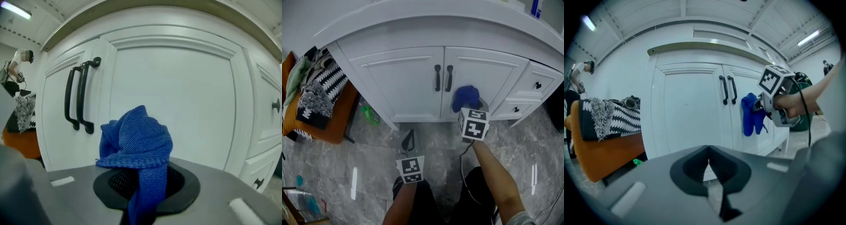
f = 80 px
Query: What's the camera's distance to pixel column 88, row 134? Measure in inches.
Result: 4.5 inches
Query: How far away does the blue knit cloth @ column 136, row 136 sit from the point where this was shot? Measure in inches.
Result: 2.8 inches
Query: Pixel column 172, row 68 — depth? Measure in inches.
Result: 3.6 inches
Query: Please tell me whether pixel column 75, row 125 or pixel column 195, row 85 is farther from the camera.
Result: pixel column 75, row 125
